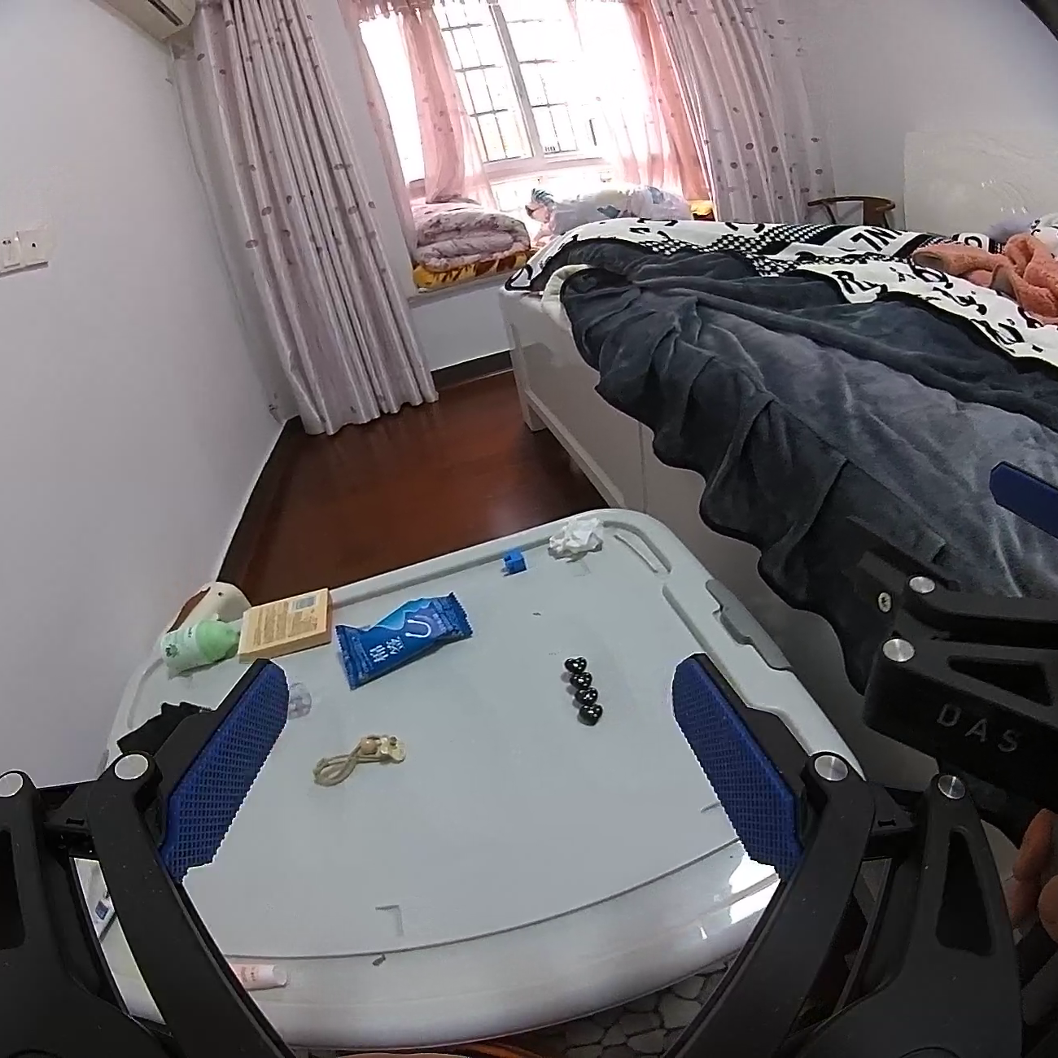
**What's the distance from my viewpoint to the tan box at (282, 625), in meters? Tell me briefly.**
The tan box at (282, 625) has a depth from the camera of 0.488 m.

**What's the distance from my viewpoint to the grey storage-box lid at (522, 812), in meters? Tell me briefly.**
The grey storage-box lid at (522, 812) has a depth from the camera of 0.303 m.

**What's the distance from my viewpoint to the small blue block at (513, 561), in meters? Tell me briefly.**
The small blue block at (513, 561) has a depth from the camera of 0.500 m.

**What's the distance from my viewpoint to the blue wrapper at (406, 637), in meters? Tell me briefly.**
The blue wrapper at (406, 637) has a depth from the camera of 0.434 m.

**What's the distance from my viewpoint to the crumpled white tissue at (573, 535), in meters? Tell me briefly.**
The crumpled white tissue at (573, 535) has a depth from the camera of 0.499 m.

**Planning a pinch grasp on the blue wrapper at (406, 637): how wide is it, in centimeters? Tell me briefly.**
The real width of the blue wrapper at (406, 637) is roughly 5.1 cm.

